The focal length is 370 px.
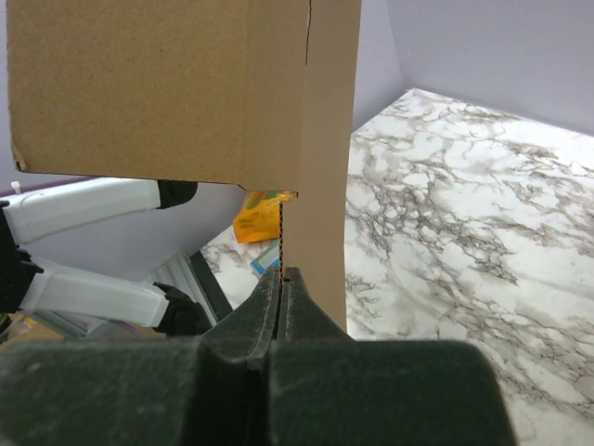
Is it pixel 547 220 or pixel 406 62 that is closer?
pixel 547 220

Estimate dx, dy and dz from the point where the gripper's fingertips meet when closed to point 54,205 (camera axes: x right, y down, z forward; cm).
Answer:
(-28.9, -4.3, 28.5)

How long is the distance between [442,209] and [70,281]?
1.997 ft

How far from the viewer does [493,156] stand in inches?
28.00

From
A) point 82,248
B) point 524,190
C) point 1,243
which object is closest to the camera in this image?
point 1,243

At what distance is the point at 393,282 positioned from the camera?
0.618m

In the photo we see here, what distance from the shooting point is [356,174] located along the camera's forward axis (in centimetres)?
83.8

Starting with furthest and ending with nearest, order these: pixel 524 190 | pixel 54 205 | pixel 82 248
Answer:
pixel 82 248, pixel 524 190, pixel 54 205

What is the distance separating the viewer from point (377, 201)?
75.6 cm

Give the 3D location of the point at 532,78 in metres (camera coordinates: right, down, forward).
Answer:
(0.443, -0.279, 0.686)

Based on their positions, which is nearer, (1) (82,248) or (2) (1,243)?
(2) (1,243)

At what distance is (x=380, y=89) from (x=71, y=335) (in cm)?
94.4

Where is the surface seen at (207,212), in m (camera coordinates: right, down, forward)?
(-0.224, -0.031, 0.889)

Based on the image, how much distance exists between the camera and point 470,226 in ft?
2.063

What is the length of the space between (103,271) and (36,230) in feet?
1.452

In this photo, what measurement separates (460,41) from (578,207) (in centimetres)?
42.1

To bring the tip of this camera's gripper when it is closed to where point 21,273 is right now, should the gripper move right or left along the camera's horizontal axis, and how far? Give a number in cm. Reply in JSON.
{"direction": "left", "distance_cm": 31.4}

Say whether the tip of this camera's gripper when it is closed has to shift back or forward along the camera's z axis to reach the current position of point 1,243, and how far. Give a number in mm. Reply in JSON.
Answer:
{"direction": "forward", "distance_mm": 246}

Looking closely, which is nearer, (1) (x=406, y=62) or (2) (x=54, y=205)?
(2) (x=54, y=205)

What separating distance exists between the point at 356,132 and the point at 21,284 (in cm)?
77.3

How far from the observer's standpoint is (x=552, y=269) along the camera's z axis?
20.74 inches

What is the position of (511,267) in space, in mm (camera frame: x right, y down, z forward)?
(325, 64, 553)

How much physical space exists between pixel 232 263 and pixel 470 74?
67.3 cm

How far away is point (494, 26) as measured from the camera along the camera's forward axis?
2.225 ft

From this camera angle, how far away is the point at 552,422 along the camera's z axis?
416 mm

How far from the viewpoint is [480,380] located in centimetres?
3.1

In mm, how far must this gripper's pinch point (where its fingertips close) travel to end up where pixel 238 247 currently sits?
701
